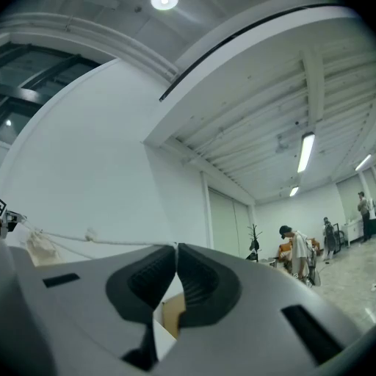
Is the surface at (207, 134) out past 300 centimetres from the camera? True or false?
false
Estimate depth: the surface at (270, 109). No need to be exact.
The photo places the surface at (270, 109) at a depth of 105 centimetres.
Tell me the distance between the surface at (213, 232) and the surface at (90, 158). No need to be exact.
Taking depth into account, the surface at (213, 232) and the surface at (90, 158) are 215 centimetres apart.
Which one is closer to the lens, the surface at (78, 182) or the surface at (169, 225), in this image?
Of the surface at (78, 182) and the surface at (169, 225), the lower depth value goes to the surface at (78, 182).
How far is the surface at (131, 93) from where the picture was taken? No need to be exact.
The distance from the camera to the surface at (131, 93) is 124 centimetres.
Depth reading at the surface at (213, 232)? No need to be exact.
The distance from the camera to the surface at (213, 232) is 203 centimetres.
